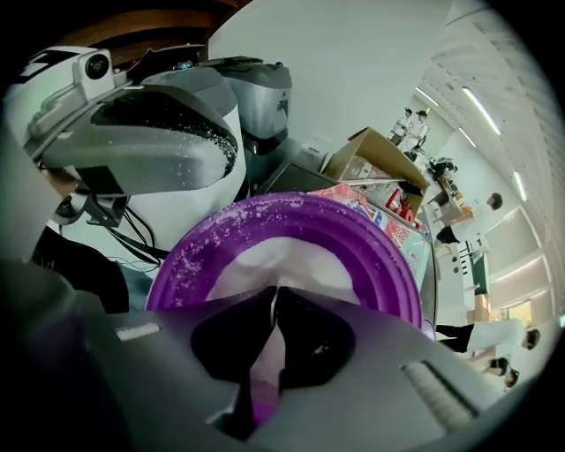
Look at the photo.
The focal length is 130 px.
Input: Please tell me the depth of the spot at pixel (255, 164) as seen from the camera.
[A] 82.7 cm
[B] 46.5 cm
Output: A
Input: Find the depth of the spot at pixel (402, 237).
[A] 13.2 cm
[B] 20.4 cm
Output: B
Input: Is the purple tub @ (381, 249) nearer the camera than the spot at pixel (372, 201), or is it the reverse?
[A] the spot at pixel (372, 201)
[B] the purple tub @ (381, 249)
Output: B
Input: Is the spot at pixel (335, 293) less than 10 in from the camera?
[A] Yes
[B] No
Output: A
